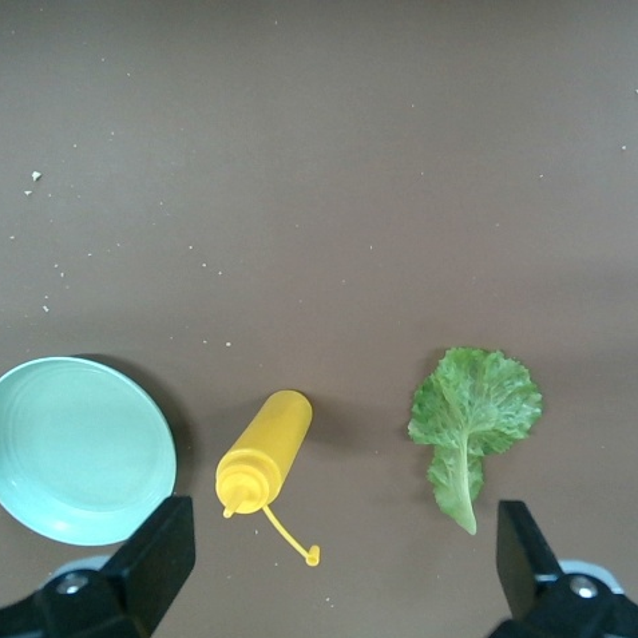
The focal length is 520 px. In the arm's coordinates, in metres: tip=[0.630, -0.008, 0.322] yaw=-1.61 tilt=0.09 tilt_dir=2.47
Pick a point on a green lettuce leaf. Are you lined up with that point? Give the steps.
Green lettuce leaf: at (478, 404)
Where the gripper would land: (387, 323)
Error right in the image ≈ 0.083 m
Error up in the image ≈ -0.073 m
Image right, in the arm's axes = (cos(yaw), sin(yaw)) = (cos(-1.61), sin(-1.61)) = (-0.039, -0.999)
Image up, in the arm's axes = (-sin(yaw), cos(yaw)) = (0.999, -0.039)
Move = error right * image right + error up * image up = 0.083 * (-0.039, -0.999) + (-0.073) * (0.999, -0.039) = (-0.076, -0.080) m
New position = tip + move = (0.630, -0.008) + (-0.076, -0.080) = (0.554, -0.088) m
Distance to move = sqrt((-0.076)^2 + (-0.080)^2) = 0.110 m
Lined up (within 0.02 m)? 0.110 >= 0.02, so no
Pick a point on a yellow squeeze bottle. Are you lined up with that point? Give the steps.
Yellow squeeze bottle: at (254, 467)
Where the gripper would land: (387, 323)
Error right in the image ≈ -0.086 m
Error up in the image ≈ -0.072 m
Image right, in the arm's axes = (cos(yaw), sin(yaw)) = (cos(-1.61), sin(-1.61)) = (-0.039, -0.999)
Image up, in the arm's axes = (-sin(yaw), cos(yaw)) = (0.999, -0.039)
Move = error right * image right + error up * image up = -0.086 * (-0.039, -0.999) + (-0.072) * (0.999, -0.039) = (-0.069, 0.089) m
New position = tip + move = (0.630, -0.008) + (-0.069, 0.089) = (0.561, 0.081) m
Distance to move = sqrt((-0.069)^2 + 0.089^2) = 0.113 m
Lined up (within 0.02 m)? 0.113 >= 0.02, so no
